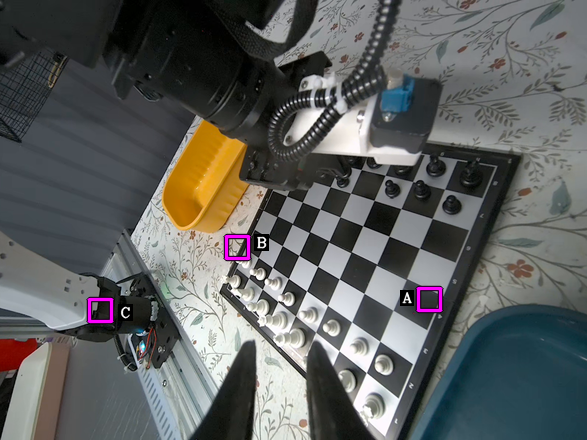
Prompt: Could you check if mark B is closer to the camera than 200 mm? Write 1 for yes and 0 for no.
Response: 0

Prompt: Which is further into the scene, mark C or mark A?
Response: Comparing mark A and mark C, the more distant object is mark C.

